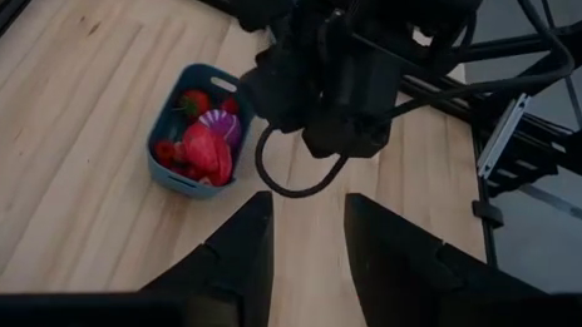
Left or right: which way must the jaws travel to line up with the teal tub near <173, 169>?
For the teal tub near <173, 169>, it's left.
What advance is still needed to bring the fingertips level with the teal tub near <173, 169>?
About 0.321 m.
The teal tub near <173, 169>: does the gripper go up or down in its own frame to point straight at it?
Move the gripper down.
